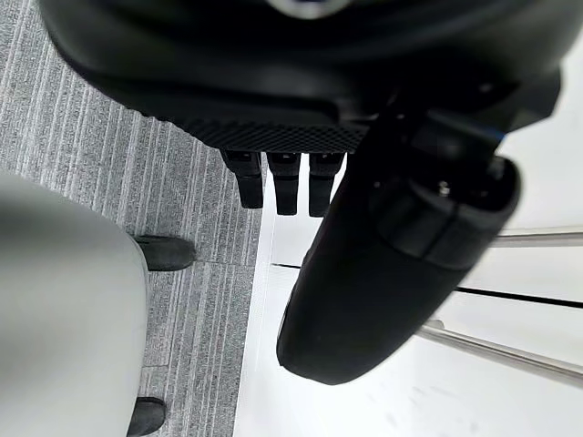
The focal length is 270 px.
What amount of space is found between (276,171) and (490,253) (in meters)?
0.14

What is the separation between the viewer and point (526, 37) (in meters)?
0.05

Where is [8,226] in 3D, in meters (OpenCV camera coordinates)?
(-0.180, -0.004, 0.162)

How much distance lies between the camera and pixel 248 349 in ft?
1.94

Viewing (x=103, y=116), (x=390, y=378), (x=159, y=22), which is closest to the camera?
(x=159, y=22)

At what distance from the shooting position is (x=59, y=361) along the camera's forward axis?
0.15 meters

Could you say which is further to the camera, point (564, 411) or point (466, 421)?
point (466, 421)

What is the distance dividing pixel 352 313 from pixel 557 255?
0.14 metres

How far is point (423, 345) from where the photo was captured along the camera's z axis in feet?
0.67

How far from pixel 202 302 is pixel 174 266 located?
0.10 metres

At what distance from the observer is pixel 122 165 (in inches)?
20.53

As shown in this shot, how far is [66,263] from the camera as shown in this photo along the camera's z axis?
181 millimetres

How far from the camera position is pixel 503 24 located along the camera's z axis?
1.77 inches

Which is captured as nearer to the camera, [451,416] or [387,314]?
[387,314]

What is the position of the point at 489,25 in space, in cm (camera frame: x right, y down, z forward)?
(3.0, -3.4, 4.4)

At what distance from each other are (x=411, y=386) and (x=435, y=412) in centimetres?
2.4

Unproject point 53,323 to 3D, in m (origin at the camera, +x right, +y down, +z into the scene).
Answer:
(-0.148, 0.054, 0.159)

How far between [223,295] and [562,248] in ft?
1.86

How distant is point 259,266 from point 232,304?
10.2 cm

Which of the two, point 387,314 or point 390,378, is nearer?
point 387,314

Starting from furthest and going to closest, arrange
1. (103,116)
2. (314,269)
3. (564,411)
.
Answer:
(103,116) > (564,411) > (314,269)

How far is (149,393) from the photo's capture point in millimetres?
528

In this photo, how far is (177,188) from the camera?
0.56 metres
